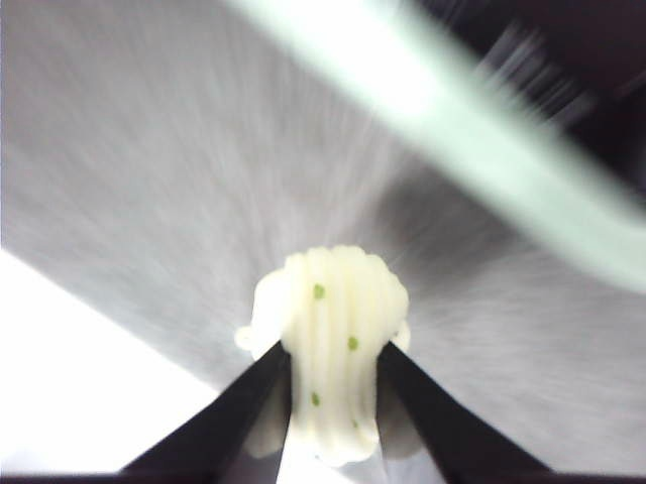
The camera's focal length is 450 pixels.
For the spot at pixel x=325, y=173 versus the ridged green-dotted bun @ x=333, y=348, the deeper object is the spot at pixel x=325, y=173.
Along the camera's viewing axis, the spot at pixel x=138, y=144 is nineteen centimetres out.
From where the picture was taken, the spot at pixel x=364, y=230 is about nineteen centimetres away.
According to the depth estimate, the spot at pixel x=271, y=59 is eighteen centimetres from the camera.
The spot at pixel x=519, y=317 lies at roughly nineteen centimetres from the camera.
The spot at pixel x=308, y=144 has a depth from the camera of nineteen centimetres.
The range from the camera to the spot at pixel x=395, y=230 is nineteen centimetres.
